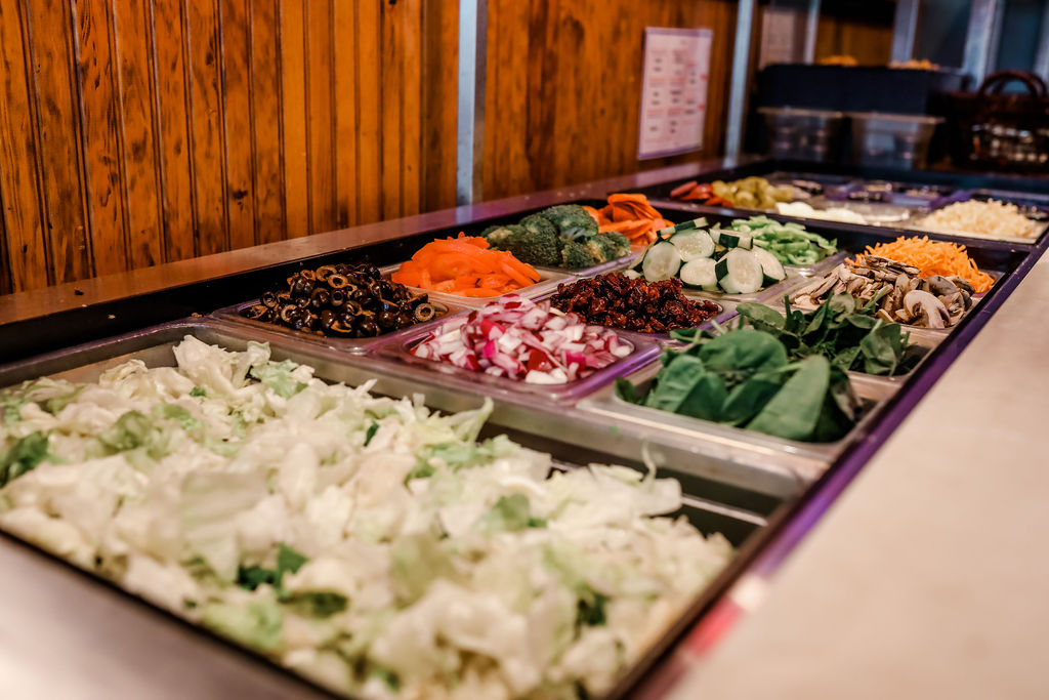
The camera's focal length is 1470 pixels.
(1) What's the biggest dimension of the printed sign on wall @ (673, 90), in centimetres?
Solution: 27 cm.
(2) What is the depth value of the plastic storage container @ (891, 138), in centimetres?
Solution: 329 cm.
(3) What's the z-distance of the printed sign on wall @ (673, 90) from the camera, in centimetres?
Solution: 316 cm.
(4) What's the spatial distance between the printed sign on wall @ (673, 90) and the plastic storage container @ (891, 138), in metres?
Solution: 0.53 m.
